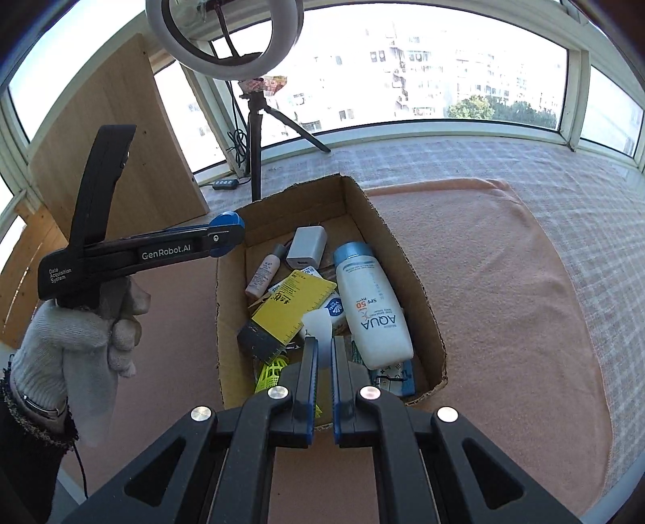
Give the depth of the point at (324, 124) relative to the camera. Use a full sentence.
From the lens, the point at (324, 124) is about 18.3 inches away.
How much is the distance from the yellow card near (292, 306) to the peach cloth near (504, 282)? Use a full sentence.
A string stretched from the yellow card near (292, 306) to the peach cloth near (504, 282) would measure 8.9 inches.
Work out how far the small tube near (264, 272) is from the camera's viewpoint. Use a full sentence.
Looking through the camera, the small tube near (264, 272) is about 10.5 inches away.
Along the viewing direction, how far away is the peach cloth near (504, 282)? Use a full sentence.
Looking through the camera, the peach cloth near (504, 282) is about 8.7 inches away.
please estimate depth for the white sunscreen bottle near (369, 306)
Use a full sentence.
The depth of the white sunscreen bottle near (369, 306) is 7.4 inches.
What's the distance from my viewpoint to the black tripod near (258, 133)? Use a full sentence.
The distance between the lens and the black tripod near (258, 133) is 13.1 inches.
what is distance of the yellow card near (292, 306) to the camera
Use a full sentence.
Relative to the camera, the yellow card near (292, 306) sits at a depth of 8.8 inches.
